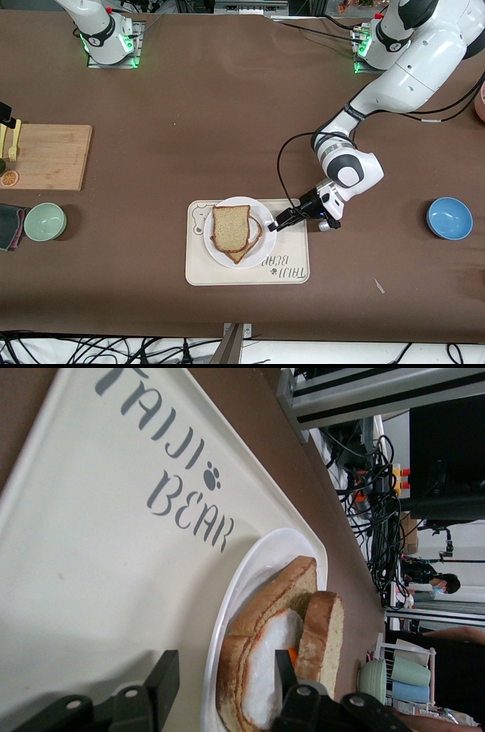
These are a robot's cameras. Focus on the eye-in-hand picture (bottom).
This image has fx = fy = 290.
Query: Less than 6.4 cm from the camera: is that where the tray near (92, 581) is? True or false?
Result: False
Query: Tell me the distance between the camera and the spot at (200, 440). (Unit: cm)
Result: 19.7 cm
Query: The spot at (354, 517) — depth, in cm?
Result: 67.1 cm
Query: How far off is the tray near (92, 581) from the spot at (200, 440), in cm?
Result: 11.7 cm
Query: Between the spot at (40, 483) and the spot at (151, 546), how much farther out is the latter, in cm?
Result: 4.8 cm
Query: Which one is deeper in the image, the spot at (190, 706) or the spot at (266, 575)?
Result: The spot at (266, 575)
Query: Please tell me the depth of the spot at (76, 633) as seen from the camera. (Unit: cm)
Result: 12.5 cm
